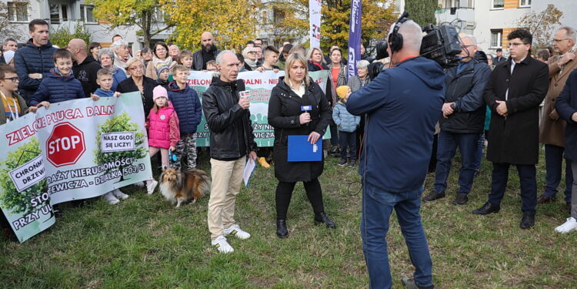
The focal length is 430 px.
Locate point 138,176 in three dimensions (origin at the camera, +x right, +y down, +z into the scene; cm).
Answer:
(-239, 50, 690)

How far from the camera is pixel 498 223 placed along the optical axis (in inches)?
217

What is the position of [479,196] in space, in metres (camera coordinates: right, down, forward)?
(2.93, 0.79, 6.65)

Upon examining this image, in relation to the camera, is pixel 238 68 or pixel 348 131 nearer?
pixel 238 68

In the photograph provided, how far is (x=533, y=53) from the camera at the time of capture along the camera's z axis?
62.0 feet

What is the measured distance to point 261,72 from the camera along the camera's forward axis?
8664 millimetres

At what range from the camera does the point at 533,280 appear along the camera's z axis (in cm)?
406

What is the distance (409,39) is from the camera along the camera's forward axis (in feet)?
10.6

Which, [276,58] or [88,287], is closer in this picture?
[88,287]

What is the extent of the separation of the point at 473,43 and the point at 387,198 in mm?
3388

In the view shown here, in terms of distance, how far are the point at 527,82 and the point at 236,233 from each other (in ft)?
13.0

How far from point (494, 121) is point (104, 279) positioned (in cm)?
492

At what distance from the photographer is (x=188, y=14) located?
2638 cm

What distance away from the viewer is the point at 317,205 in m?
5.48

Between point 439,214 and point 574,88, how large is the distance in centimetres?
222

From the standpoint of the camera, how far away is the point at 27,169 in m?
5.06

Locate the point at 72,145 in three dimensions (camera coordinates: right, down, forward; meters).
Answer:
(-2.95, 0.01, 5.95)

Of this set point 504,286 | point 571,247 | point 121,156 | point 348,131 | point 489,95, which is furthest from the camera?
point 348,131

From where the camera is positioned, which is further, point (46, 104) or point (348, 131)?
point (348, 131)

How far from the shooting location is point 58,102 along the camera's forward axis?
5.70 meters

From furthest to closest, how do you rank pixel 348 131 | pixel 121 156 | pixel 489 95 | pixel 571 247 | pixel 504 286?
pixel 348 131 > pixel 121 156 > pixel 489 95 > pixel 571 247 > pixel 504 286

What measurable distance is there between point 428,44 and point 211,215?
2913mm

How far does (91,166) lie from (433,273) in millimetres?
4743
